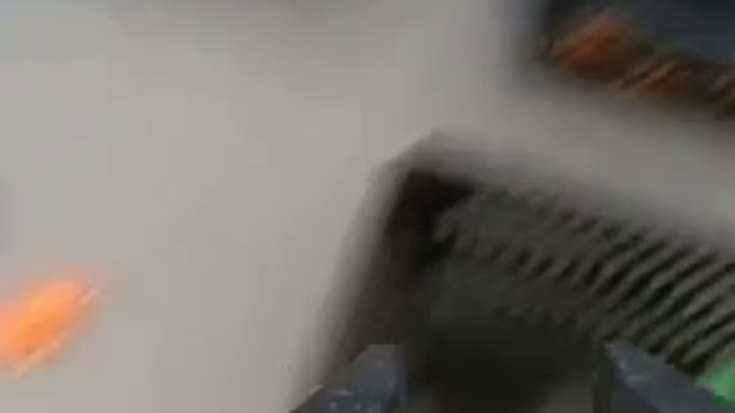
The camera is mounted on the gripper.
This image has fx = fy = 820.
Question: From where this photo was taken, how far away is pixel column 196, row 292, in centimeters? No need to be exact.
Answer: 26 cm

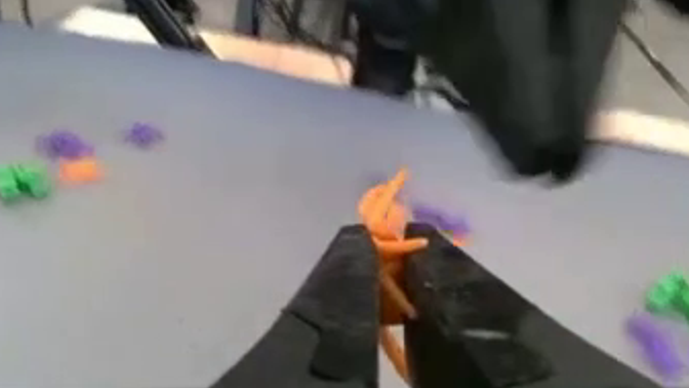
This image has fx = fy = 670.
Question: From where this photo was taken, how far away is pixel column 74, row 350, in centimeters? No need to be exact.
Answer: 34 cm

